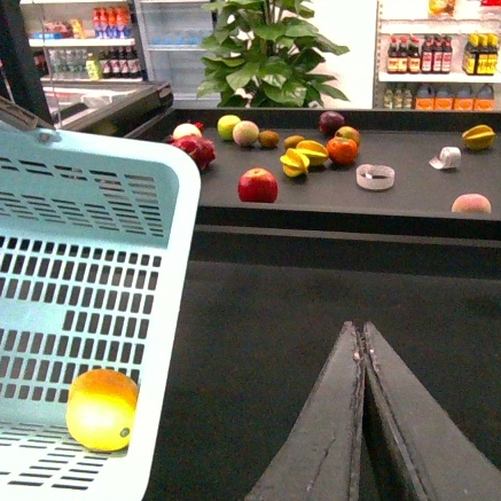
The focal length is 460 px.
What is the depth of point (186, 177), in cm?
37.0
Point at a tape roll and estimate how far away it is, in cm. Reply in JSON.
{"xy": [372, 177], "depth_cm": 115.7}
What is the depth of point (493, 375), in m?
0.625
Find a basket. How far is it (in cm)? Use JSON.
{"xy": [69, 226], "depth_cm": 51.7}
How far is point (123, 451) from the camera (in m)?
0.409
